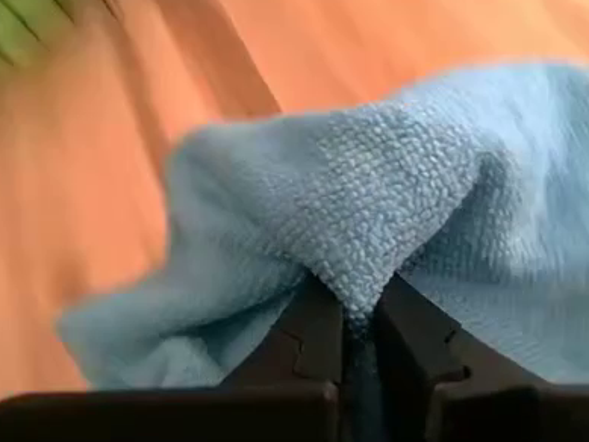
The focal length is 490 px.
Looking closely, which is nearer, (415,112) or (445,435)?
(445,435)

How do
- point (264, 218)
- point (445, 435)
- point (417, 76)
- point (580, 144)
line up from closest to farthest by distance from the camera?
point (445, 435) < point (264, 218) < point (580, 144) < point (417, 76)

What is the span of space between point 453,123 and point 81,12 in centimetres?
38.0

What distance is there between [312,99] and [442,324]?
244 millimetres

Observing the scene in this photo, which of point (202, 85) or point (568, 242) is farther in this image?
point (202, 85)

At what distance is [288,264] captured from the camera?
3.83 inches

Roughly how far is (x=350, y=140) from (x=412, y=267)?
31 millimetres

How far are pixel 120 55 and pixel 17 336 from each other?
0.203 metres

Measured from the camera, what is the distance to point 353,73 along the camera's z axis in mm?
305

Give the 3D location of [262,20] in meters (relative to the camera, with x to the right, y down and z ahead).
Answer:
(-0.022, -0.142, 0.342)

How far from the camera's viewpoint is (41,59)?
1.221ft

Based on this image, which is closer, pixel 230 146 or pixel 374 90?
pixel 230 146

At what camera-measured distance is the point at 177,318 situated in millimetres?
111

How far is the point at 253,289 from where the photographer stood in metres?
0.101

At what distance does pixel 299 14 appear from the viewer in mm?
338

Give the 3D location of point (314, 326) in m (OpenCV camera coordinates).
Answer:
(0.003, 0.016, 0.075)

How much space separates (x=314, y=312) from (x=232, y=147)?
49 millimetres

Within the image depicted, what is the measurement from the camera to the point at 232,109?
0.311 metres

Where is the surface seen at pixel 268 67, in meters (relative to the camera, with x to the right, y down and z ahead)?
(-0.017, -0.102, 0.321)

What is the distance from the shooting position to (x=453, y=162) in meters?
0.096

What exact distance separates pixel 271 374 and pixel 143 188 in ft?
0.839

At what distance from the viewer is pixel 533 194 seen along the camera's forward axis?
10.8cm

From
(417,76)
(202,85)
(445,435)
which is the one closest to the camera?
(445,435)
